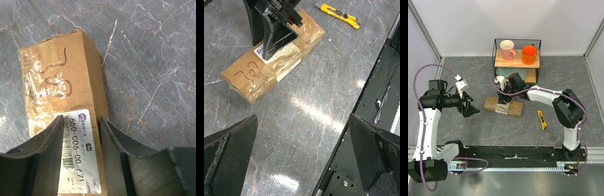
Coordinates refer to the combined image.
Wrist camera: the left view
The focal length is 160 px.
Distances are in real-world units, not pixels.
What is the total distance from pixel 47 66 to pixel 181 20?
17.6 cm

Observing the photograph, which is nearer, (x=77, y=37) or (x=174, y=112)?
(x=77, y=37)

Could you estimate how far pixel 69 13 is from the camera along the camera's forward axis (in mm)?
231

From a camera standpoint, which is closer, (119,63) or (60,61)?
(60,61)

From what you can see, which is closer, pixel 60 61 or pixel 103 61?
pixel 60 61

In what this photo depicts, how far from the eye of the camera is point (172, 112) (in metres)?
0.203

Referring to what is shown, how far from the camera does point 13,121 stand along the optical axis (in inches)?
9.25

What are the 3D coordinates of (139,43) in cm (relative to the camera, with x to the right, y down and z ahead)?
(5.4, -7.1, 21.3)

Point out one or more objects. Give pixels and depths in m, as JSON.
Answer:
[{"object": "white label", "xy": [81, 155], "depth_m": 0.142}]

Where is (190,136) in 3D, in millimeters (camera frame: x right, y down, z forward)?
(110, 46, 199)

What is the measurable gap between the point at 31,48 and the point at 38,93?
0.152ft

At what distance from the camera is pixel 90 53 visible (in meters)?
0.167

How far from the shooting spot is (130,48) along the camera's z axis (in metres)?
0.215

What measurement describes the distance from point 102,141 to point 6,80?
0.690ft

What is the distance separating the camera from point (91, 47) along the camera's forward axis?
0.172m

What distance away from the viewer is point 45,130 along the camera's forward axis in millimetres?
106

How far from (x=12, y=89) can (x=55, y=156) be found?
201 mm

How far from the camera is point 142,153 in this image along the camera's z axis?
2.86 inches
